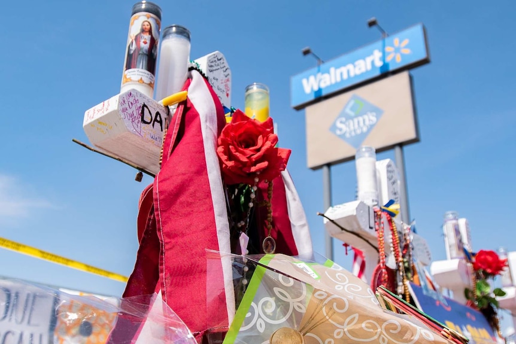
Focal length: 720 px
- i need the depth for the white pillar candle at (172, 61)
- 63.5 inches
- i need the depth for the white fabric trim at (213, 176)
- 55.7 inches
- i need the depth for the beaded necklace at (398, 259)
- 88.3 inches
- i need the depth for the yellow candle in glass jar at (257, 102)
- 70.3 inches
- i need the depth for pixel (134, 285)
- 54.3 inches
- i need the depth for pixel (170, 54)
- 63.7 inches
